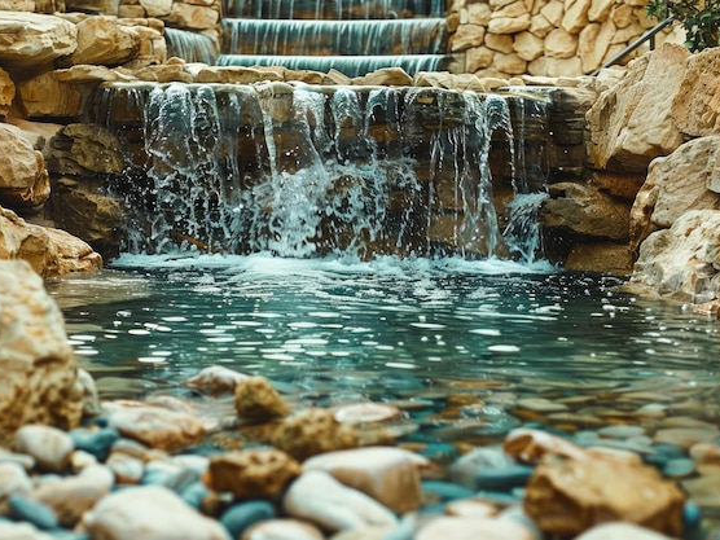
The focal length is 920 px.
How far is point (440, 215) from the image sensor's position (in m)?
10.4

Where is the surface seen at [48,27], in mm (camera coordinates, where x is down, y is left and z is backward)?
(-2561, 3294, -9665)

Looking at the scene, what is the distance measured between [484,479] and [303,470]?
0.48 metres

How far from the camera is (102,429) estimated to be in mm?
2782

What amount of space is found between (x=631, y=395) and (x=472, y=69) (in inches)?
506

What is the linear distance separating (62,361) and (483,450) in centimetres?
130

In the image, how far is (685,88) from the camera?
26.9 feet

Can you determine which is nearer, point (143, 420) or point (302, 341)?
point (143, 420)

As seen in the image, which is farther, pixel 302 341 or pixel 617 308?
pixel 617 308

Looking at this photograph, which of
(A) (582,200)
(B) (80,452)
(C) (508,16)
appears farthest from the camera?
(C) (508,16)

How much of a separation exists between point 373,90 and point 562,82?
282 centimetres

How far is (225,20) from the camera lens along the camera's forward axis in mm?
15836

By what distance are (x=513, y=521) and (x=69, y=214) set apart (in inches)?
331

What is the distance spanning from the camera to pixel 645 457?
2.62 m

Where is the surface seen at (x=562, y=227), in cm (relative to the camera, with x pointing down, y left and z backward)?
(-46, -217, -984)

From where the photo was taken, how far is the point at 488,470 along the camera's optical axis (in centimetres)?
248

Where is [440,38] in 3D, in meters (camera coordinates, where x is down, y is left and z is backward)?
(-4.02, -1.40, -15.96)

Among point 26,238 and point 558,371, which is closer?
point 558,371

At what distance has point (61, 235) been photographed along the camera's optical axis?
840cm

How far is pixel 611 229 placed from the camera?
31.6ft

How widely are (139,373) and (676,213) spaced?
5360 mm

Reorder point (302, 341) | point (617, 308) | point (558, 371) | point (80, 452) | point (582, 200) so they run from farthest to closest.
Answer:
point (582, 200)
point (617, 308)
point (302, 341)
point (558, 371)
point (80, 452)

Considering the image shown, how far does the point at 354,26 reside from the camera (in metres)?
15.8
